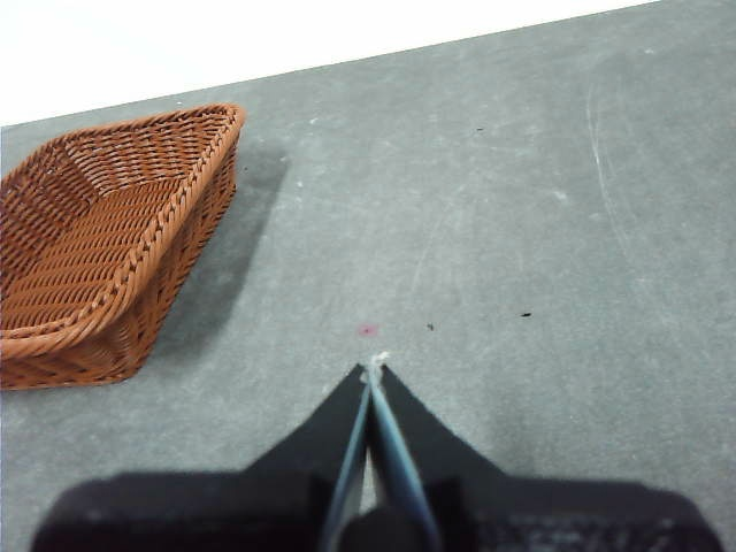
The axial distance from the jaws to the wicker basket at pixel (110, 209) is thirty-two centimetres.
Lining my fingers up with the wicker basket at pixel (110, 209) takes a sideways move of twenty-three centimetres left.
